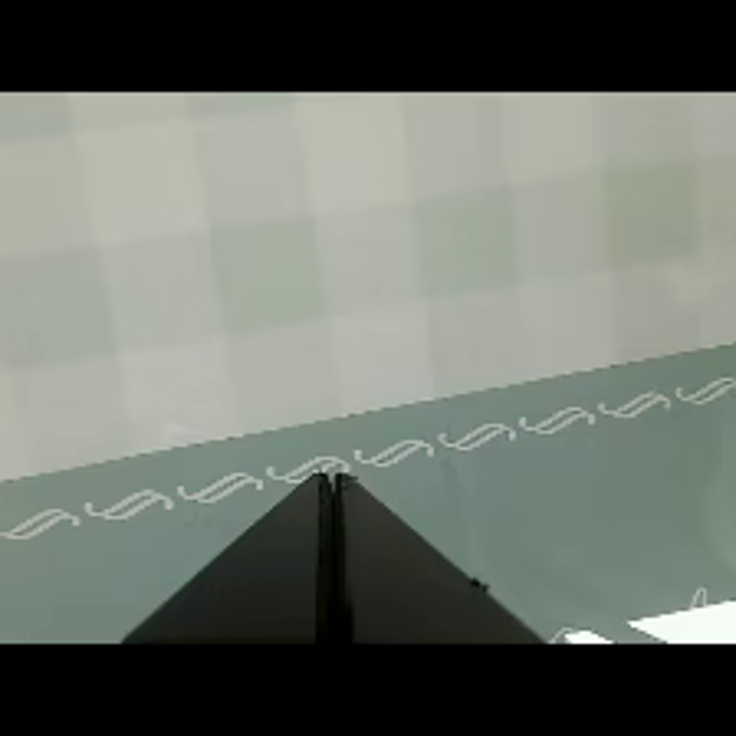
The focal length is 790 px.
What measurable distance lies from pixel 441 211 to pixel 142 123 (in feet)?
0.378

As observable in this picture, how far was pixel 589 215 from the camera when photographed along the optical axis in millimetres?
317

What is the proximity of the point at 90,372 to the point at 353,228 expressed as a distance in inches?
4.41

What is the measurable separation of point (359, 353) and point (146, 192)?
0.099 meters

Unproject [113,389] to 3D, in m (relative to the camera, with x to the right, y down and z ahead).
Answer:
(-0.085, 0.003, 0.294)

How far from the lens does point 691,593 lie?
354 mm

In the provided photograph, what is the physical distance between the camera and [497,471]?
1.075 ft

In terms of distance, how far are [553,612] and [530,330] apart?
0.408 feet

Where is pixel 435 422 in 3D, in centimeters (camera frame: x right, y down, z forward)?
(3.7, 1.7, 31.9)

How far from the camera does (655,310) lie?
32.9cm

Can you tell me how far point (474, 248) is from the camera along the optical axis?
12.22 inches

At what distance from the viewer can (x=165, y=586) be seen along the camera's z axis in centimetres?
30.9

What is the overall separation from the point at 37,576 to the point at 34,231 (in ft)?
0.424

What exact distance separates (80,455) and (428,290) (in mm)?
147

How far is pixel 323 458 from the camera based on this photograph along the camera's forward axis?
0.313m

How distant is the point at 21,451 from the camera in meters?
0.291

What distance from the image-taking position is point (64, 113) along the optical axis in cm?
27.6

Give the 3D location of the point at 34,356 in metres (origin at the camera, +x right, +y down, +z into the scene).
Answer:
(-0.112, -0.009, 0.287)
